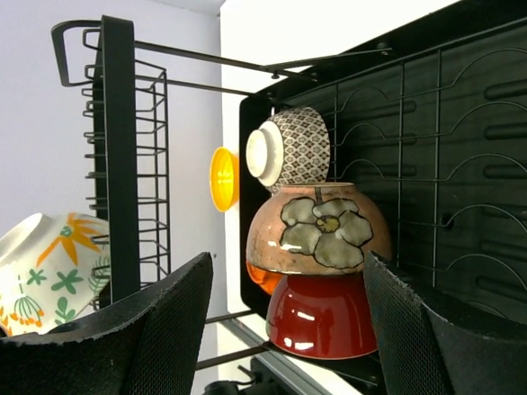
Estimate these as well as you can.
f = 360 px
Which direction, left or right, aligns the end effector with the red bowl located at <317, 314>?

It's right for the red bowl located at <317, 314>.

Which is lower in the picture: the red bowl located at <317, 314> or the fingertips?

In the picture, the red bowl located at <317, 314> appears lower than the fingertips.

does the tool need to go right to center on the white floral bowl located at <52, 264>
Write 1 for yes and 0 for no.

0

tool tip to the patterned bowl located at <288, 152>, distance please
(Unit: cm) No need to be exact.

That's about 24 centimetres.

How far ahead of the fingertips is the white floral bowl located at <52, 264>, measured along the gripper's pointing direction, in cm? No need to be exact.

Still 5 centimetres.

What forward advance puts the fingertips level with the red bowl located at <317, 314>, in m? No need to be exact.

0.04 metres or so.

